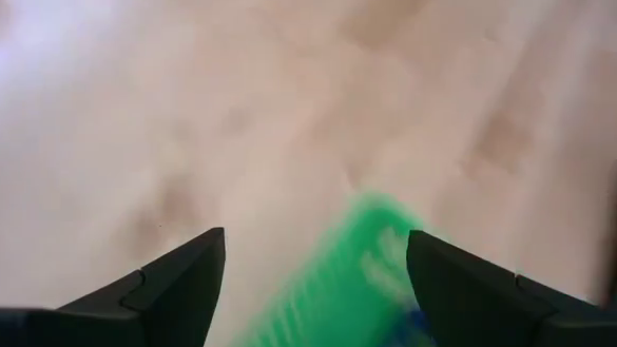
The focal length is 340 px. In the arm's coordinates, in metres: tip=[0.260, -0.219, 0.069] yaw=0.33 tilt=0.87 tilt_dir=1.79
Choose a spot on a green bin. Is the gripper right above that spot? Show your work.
Green bin: at (352, 291)
Going straight down, the gripper lands at: (282, 297)
Gap right in the image ≈ 0.039 m
Gap up in the image ≈ 0.003 m
Image right, in the arm's axes = (cos(yaw), sin(yaw)) = (cos(0.33), sin(0.33)) = (0.946, 0.324)
Image up, in the arm's axes = (-sin(yaw), cos(yaw)) = (-0.324, 0.946)
Move = gap right × image right + gap up × image up = 0.039 × (0.946, 0.324) + 0.003 × (-0.324, 0.946) = (0.036, 0.015) m
Goal = tip + move = (0.260, -0.219) + (0.036, 0.015) = (0.296, -0.204) m
Distance to move = √(0.036² + 0.015²) = 0.039 m
Lined up (within 0.02 m)? 0.039 ≥ 0.02, so no
